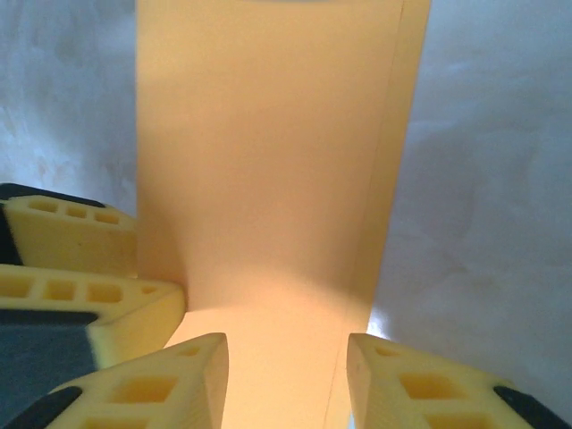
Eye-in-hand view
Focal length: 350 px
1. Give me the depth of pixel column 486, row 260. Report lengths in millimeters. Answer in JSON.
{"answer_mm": 82}
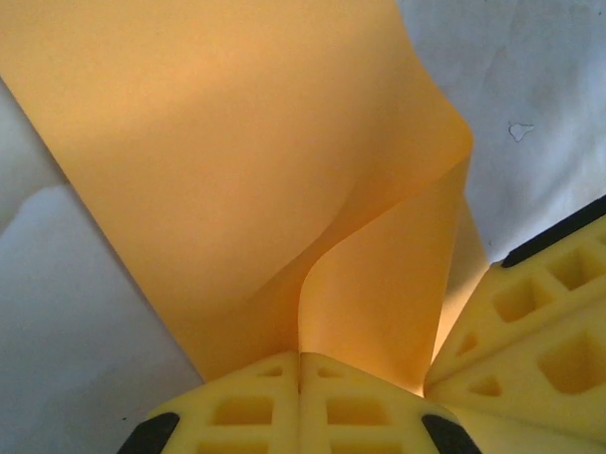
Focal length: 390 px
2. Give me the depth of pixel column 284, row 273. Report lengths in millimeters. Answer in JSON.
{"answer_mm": 93}
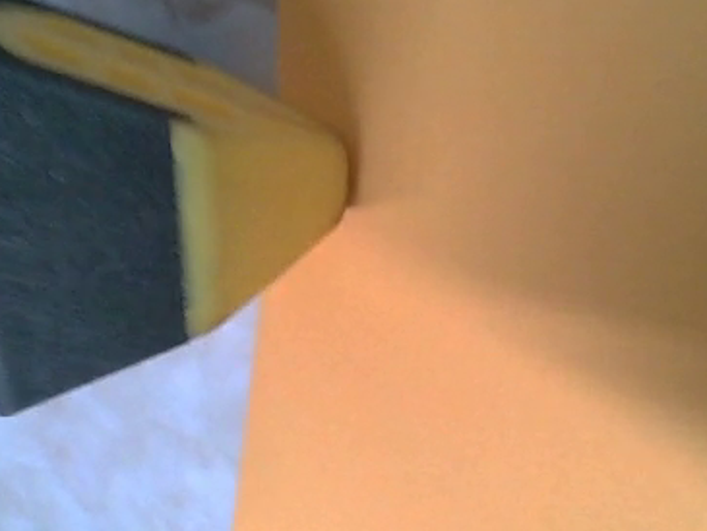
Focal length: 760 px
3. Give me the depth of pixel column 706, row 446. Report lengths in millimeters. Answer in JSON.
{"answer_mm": 112}
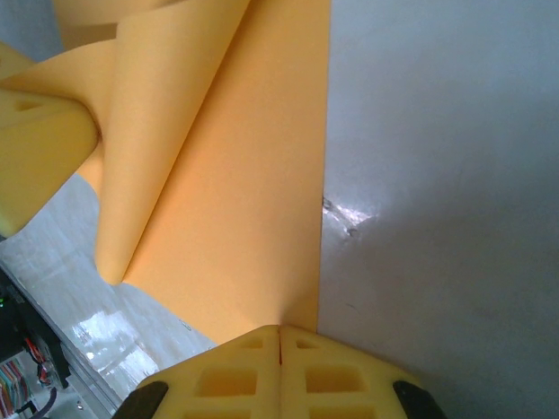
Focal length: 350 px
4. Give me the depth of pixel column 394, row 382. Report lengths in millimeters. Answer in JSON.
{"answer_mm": 63}
